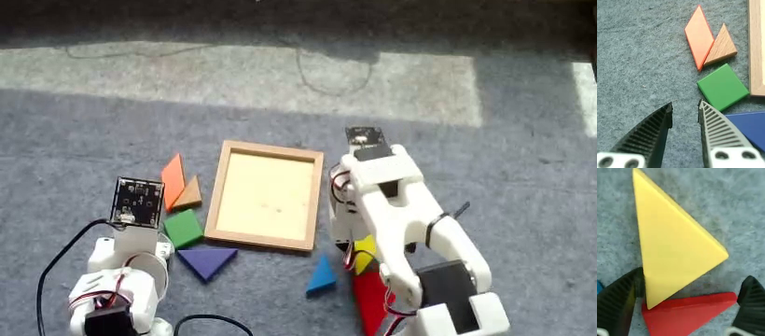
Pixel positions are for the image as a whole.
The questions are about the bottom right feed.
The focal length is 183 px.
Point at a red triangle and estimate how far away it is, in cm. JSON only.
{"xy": [683, 313], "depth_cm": 13.1}
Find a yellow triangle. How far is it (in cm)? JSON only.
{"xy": [671, 243], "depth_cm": 9.3}
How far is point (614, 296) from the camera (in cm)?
9.3
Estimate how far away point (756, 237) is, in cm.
10.6
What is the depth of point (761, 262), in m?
0.12
